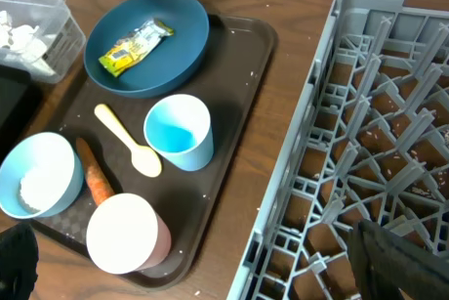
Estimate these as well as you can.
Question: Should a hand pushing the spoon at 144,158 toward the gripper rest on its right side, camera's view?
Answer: no

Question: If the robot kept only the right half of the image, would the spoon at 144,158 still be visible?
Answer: no

